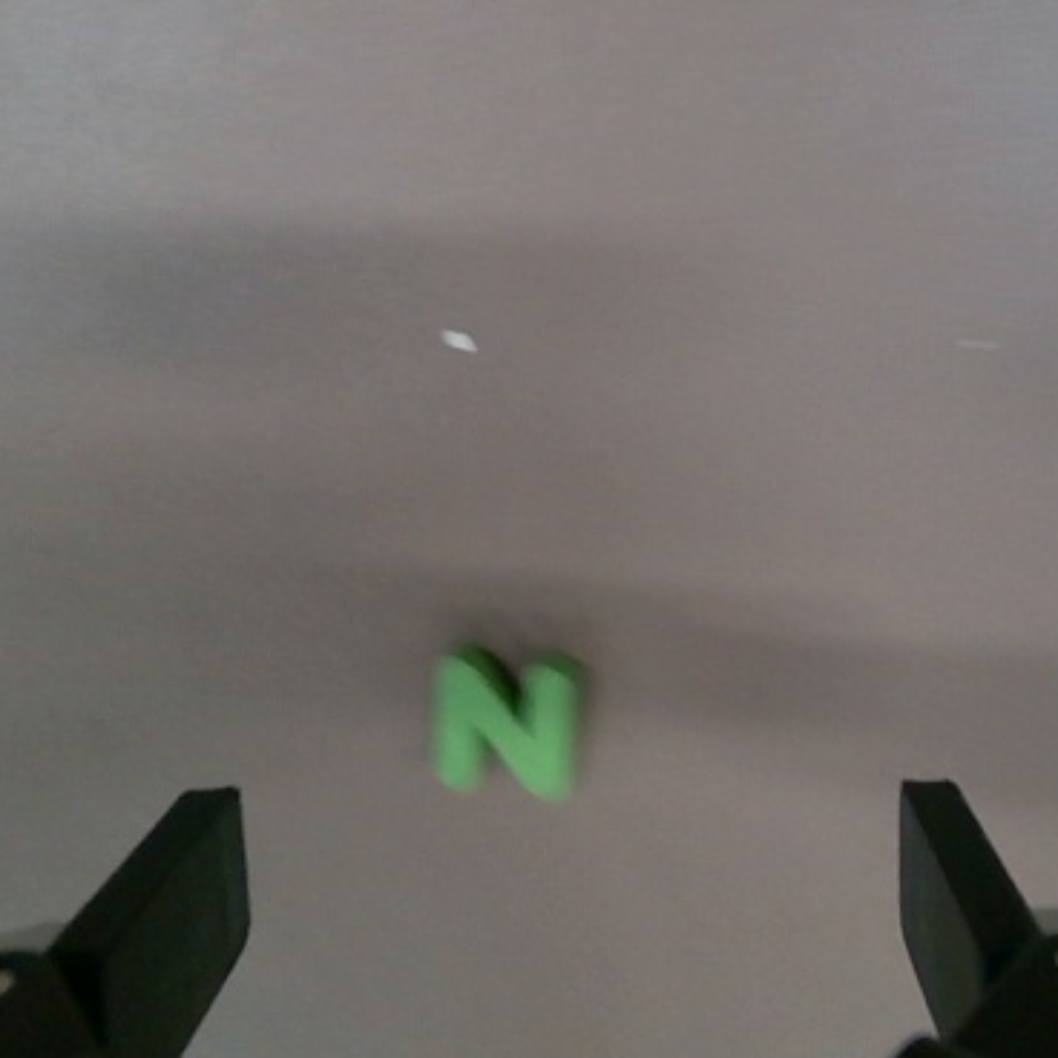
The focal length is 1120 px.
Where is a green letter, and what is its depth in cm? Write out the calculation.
Pixel: (481, 717)
Opposite edges: (434, 714), (577, 731)
Apparent size = √((577 - 434)² + (731 - 714)²) = 144 px
True size ≈ 3.3 cm
Distance = focal length × true size / apparent size = 1120 × 3.3 / 144 = 25.7 cm
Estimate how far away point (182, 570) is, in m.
0.260
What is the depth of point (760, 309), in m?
0.234
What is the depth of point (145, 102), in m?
0.239
